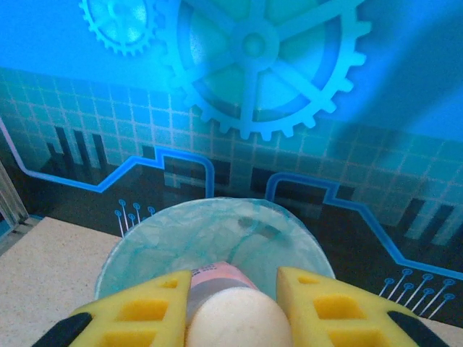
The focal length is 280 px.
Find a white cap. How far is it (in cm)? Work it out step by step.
Position in the image: (240, 317)
Endpoints: (193, 317), (286, 317)
Size in the image = 286 - 193 = 93 px
True size: about 2.4 cm
Depth = focal length * true size / size in the image = 280 * 2.4 / 93 = 7.2 cm
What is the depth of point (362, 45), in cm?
35.2
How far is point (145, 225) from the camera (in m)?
0.37
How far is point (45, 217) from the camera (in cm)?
76.0
